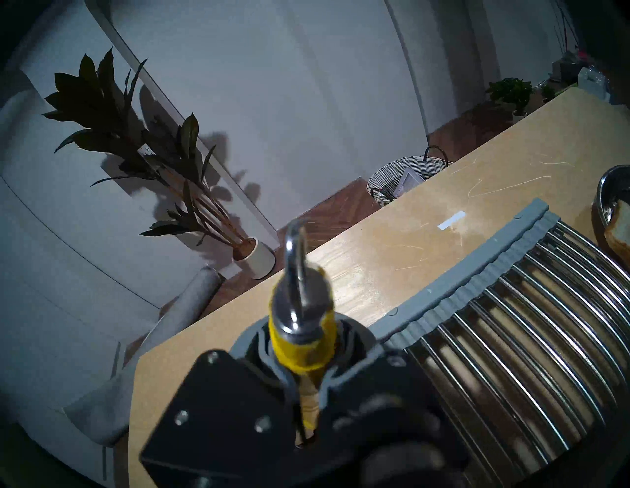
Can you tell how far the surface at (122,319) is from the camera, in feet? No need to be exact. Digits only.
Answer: 6
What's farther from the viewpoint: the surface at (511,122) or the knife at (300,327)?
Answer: surface at (511,122)
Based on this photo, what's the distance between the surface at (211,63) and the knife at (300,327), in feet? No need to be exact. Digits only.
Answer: 5
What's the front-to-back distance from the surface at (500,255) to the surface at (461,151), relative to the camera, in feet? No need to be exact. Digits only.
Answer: 4
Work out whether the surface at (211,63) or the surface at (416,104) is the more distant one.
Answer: surface at (416,104)
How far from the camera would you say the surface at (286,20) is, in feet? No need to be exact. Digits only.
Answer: 4
